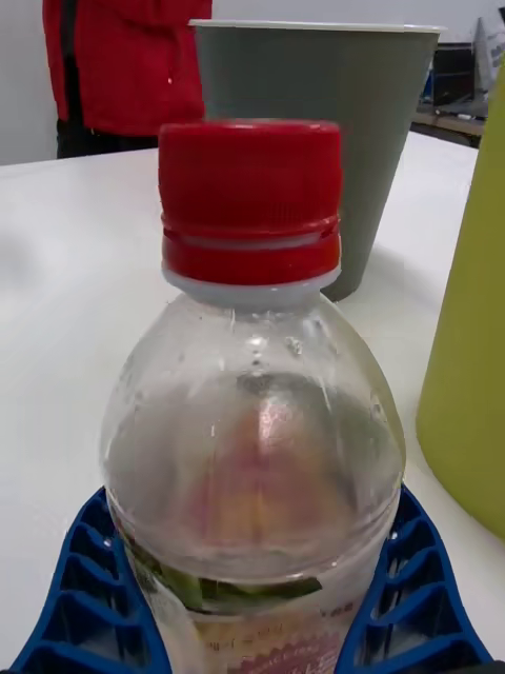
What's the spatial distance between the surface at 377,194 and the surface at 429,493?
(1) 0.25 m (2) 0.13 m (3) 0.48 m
(1)
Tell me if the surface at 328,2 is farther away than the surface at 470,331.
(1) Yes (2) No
(1)
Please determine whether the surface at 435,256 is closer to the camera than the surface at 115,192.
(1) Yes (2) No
(1)
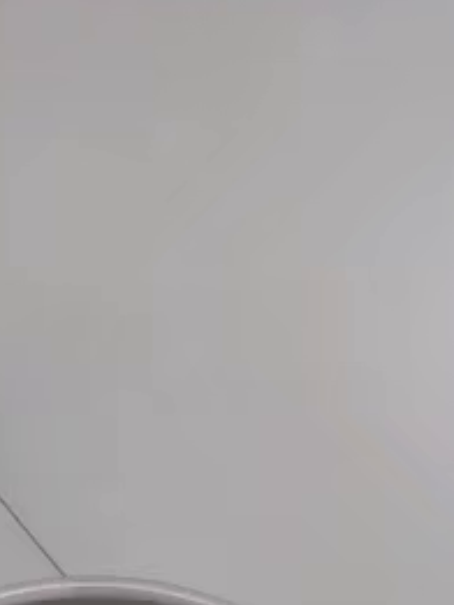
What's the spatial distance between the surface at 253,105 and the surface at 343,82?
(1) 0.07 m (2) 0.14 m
(1)
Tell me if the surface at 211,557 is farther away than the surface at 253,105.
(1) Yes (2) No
(2)
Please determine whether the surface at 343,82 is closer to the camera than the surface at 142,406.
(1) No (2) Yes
(1)
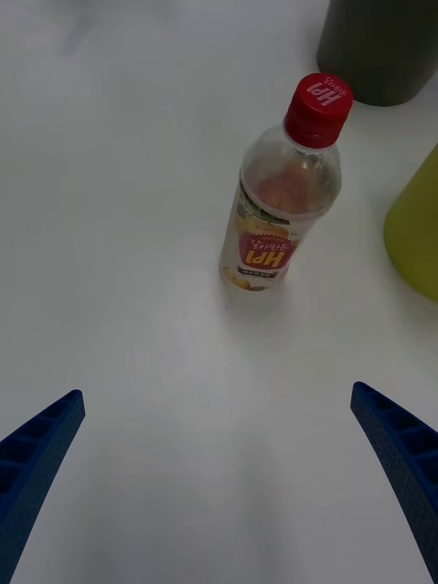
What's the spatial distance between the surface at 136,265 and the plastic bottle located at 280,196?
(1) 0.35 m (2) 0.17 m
(2)
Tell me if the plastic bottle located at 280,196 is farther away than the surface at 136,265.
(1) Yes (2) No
(2)
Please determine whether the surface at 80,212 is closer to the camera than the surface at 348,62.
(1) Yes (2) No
(1)
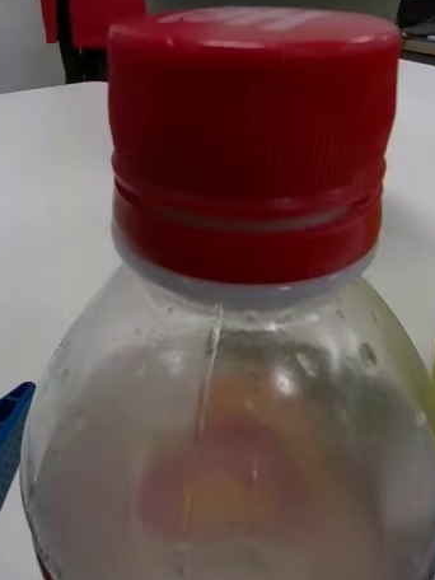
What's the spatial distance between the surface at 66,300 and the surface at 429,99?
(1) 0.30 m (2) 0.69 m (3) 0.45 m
(2)
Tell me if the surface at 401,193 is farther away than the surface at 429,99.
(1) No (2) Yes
(1)
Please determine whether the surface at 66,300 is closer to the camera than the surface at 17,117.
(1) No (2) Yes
(2)
